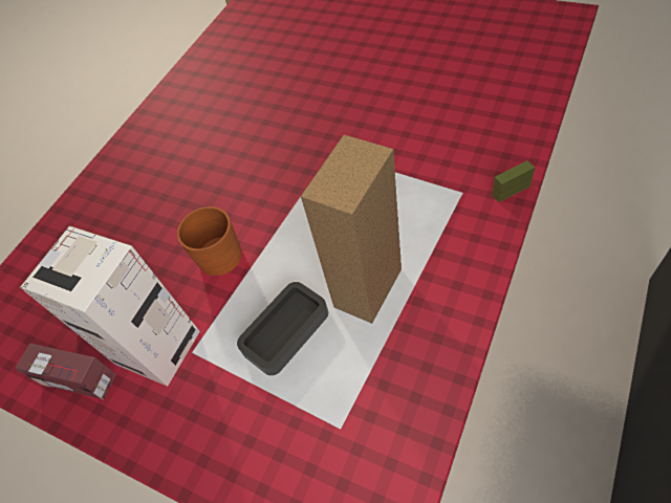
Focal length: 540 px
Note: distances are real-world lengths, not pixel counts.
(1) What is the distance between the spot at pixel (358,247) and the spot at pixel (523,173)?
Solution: 32.8 centimeters
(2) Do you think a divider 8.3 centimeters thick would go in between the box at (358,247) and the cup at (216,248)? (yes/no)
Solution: yes
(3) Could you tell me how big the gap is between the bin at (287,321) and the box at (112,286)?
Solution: 6.8 centimeters
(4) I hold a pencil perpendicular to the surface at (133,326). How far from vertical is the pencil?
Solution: 90 degrees
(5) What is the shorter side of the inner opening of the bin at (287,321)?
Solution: 4.8 centimeters
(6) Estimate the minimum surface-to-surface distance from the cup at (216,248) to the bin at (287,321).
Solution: 9.5 centimeters
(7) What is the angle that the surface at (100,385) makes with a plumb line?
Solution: 0 degrees
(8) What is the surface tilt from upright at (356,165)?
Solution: 90 degrees
